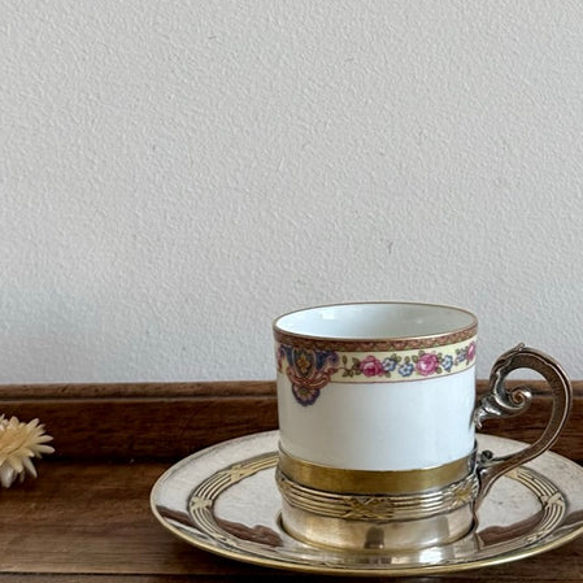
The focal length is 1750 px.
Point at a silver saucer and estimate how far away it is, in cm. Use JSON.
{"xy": [256, 530], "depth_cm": 44.5}
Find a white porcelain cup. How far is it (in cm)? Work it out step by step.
Pixel: (394, 422)
Edge pixels: (278, 471), (553, 360)
Size in the image = sqrt((553 - 278)^2 + (471 - 360)^2) = 297 px
Physical size ≈ 7.4 cm
Distance = focal length * physical size / size in the image = 1750 * 7.4 / 297 = 43.6 cm
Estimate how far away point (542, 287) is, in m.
0.54
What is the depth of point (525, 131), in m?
0.54
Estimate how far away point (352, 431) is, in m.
0.43
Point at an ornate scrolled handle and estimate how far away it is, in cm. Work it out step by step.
Pixel: (516, 404)
Edge pixels: (474, 507), (543, 352)
Size in the image = sqrt((543 - 474)^2 + (507 - 352)^2) = 170 px
Physical size ≈ 4.4 cm
Distance = focal length * physical size / size in the image = 1750 * 4.4 / 170 = 45.3 cm
